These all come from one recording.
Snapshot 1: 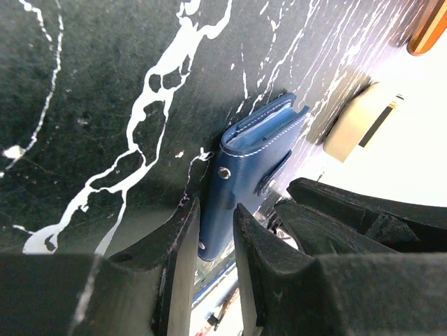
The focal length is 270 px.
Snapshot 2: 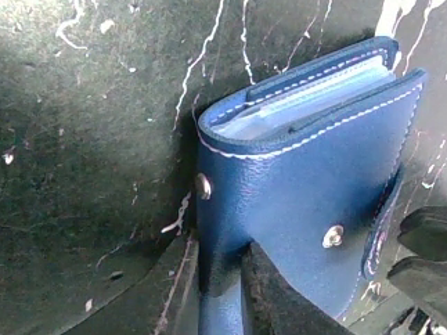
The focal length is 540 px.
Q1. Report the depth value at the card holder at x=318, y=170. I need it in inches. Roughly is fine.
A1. 5 in

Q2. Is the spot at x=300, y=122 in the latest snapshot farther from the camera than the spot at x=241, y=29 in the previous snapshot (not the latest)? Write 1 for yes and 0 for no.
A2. 1

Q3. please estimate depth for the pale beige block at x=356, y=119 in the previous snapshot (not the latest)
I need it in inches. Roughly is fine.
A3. 15 in

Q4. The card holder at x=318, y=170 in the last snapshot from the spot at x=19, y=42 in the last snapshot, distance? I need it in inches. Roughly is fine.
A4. 3 in

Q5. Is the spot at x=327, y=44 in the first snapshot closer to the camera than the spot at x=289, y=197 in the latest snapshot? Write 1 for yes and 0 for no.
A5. 0

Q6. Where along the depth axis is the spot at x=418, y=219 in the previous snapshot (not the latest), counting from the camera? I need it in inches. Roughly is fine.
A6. 6 in

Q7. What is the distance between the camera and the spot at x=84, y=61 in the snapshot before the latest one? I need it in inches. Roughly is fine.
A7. 2 in

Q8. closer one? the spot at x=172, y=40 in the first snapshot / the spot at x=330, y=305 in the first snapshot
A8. The spot at x=330, y=305 in the first snapshot

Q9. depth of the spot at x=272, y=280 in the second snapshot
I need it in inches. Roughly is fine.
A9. 4 in

